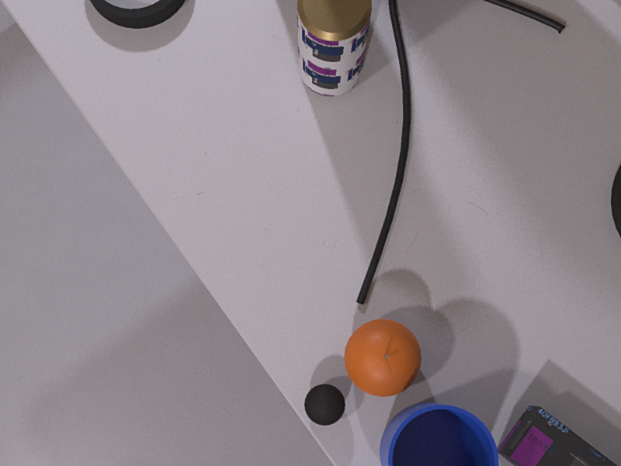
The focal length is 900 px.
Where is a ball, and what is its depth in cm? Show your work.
Location: (324, 405)
Endpoints: (304, 404), (345, 404)
Apparent size = 345 - 304 = 41 px
Actual size ≈ 3.1 cm
Depth = focal length × actual size / apparent size = 900 × 3.1 / 41 = 68.0 cm
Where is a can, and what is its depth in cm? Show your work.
Location: (332, 43)
Endpoints: (299, 48), (365, 48)
Apparent size = 365 - 299 = 66 px
Actual size ≈ 5.0 cm
Depth = focal length × actual size / apparent size = 900 × 5.0 / 66 = 68.2 cm
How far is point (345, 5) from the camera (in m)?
0.635
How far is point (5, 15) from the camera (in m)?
1.411
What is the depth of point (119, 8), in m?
0.751
